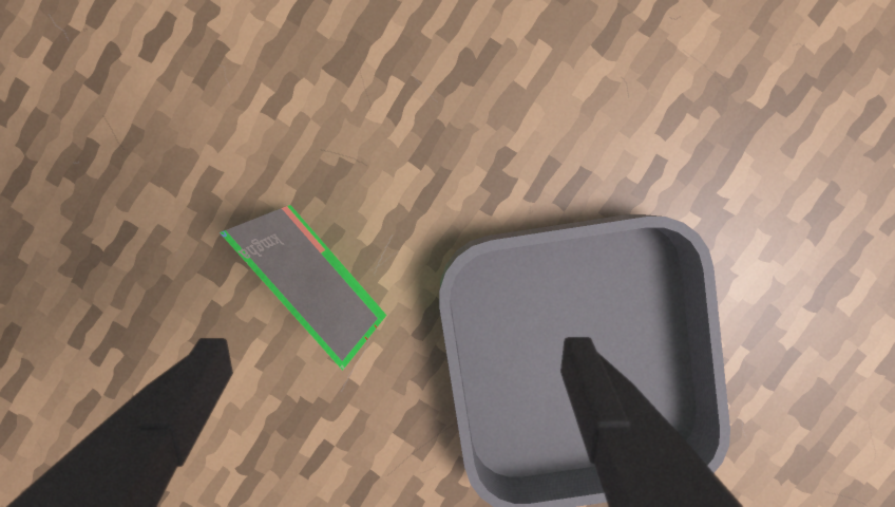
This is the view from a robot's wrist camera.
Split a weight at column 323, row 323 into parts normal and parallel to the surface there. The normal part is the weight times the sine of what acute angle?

15°

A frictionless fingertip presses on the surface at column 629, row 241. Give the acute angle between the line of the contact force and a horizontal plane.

90°

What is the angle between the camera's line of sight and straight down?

6°

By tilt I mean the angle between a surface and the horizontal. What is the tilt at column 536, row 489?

90°

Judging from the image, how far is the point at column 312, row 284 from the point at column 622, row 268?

17.9 centimeters

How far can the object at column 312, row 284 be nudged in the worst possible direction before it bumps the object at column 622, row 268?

3.4 centimeters

